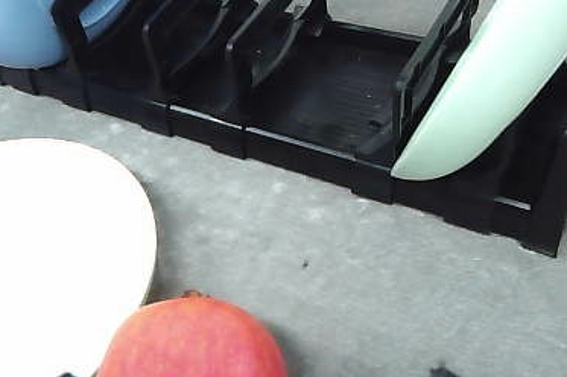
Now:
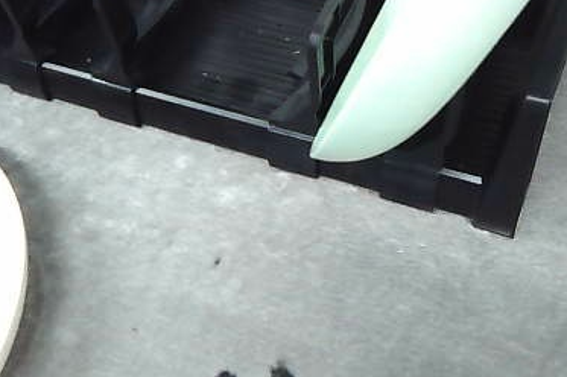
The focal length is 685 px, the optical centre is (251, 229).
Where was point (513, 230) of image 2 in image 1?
[555, 251]
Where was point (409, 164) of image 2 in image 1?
[470, 194]
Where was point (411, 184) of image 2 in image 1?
[470, 210]
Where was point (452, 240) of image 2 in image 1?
[504, 257]
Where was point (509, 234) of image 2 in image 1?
[553, 255]
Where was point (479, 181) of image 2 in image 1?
[528, 207]
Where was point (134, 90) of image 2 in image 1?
[244, 128]
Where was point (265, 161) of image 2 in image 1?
[348, 190]
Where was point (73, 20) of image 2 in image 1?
[195, 74]
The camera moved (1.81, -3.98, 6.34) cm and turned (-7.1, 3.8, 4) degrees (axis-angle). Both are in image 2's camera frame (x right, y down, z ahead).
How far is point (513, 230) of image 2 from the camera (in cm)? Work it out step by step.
Same point in image 1: (555, 251)
Lens distortion: small
Corrected for the turn = (555, 251) rotated by (7.1, -3.8, -4) degrees = (501, 147)
Shift in y = 147 - 230 = -83 px
Pixels from centre = 147 - 229 = -82 px
Depth = (focal length * move down - pixels from centre * move ahead) / shift = (685 * (-3.98) - (-82) * 6.34) / (-83) = (-2726.3 - (-519.88)) / (-83) = -2206.42 / (-83) = 26.6 cm
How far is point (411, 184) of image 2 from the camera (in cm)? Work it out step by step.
Same point in image 1: (470, 210)
Lens distortion: small
Corrected for the turn = (470, 210) rotated by (7.1, -3.8, -4) degrees = (418, 112)
Shift in y = 112 - 184 = -72 px
Pixels from centre = 112 - 229 = -117 px
Depth = (focal length * move down - pixels from centre * move ahead) / shift = (685 * (-3.98) - (-117) * 6.34) / (-72) = (-2726.3 - (-741.78)) / (-72) = -1984.52 / (-72) = 27.6 cm
